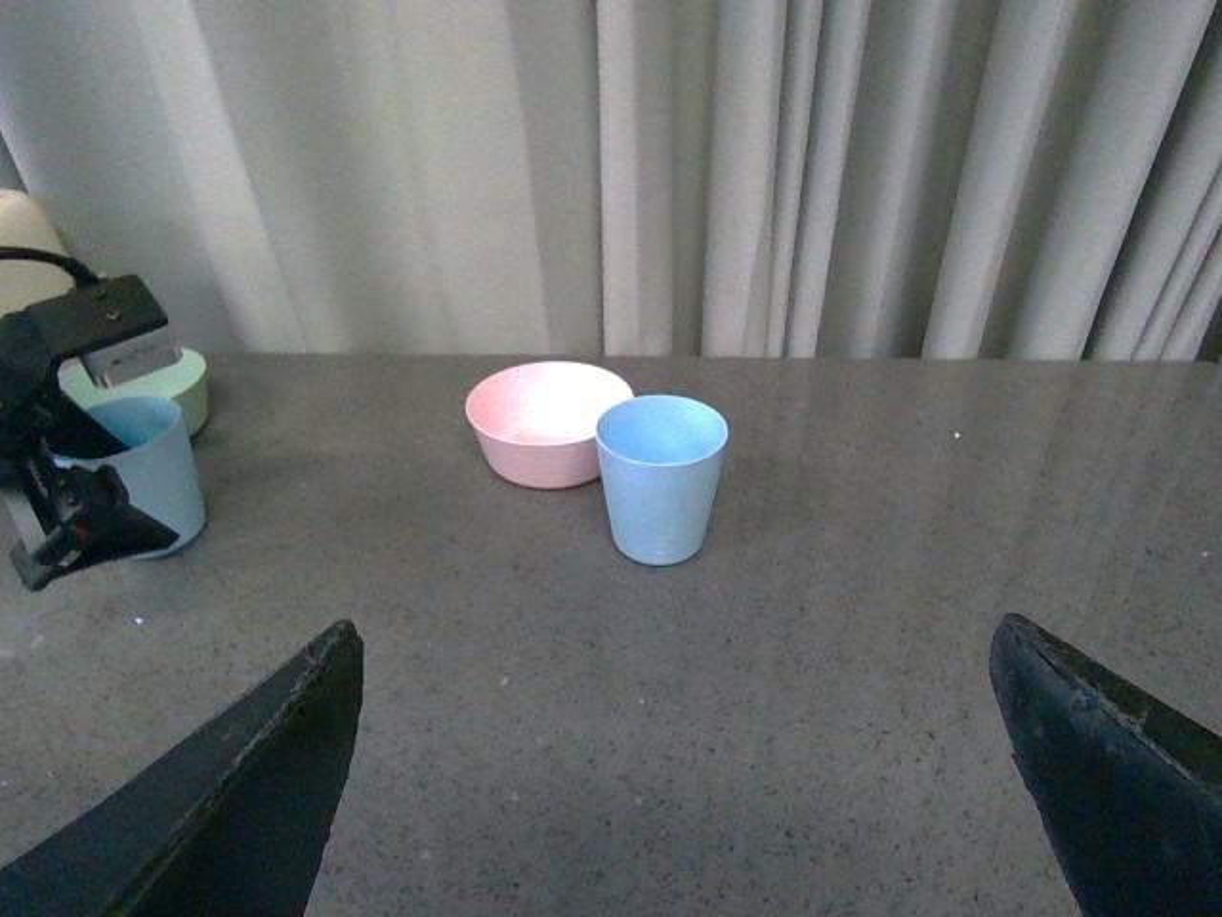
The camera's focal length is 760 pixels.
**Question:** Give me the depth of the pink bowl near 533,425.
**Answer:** 598 mm.

